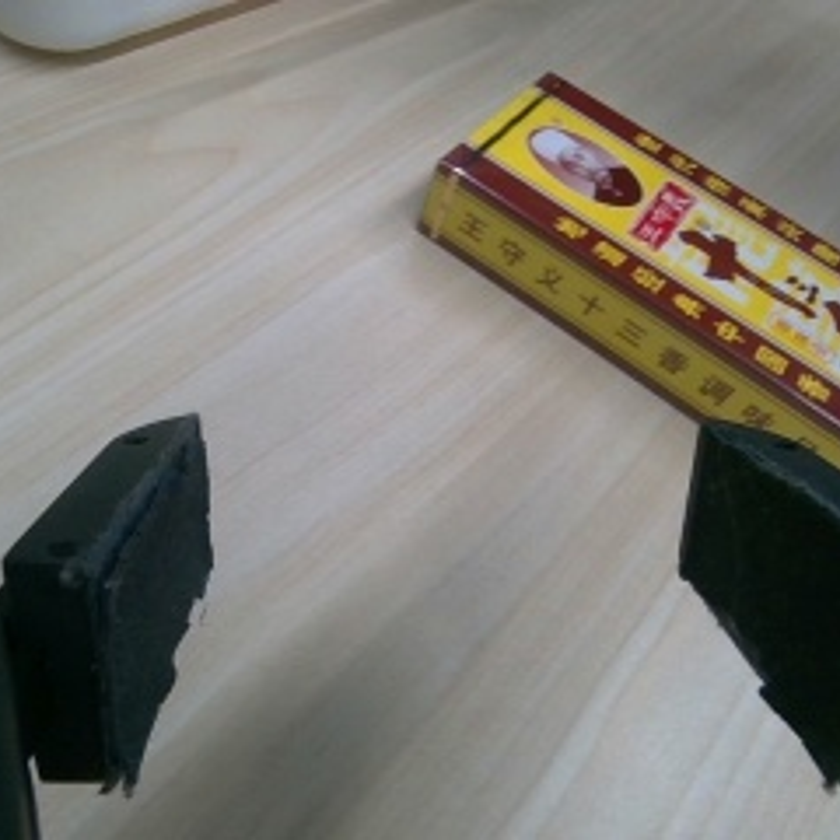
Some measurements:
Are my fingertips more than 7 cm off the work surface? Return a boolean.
false
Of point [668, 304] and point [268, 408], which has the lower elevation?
point [268, 408]
